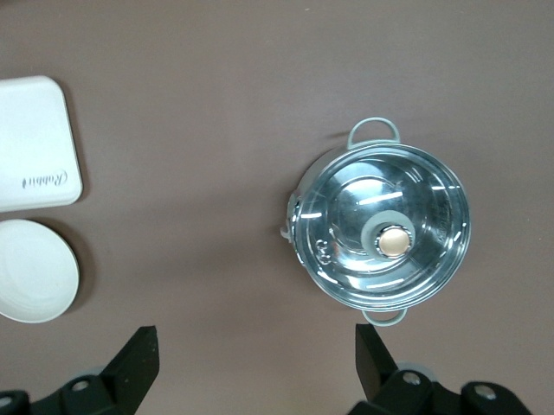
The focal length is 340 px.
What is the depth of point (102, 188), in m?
0.603
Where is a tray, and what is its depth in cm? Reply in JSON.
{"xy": [35, 143], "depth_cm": 59.0}
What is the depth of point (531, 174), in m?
0.569
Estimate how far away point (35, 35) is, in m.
0.560
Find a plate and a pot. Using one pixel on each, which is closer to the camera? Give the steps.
Plate: pixel (35, 270), depth ≈ 63.3 cm
Pot: pixel (382, 226), depth ≈ 42.3 cm
Depths: 42.3 < 63.3
Closer to the camera: pot
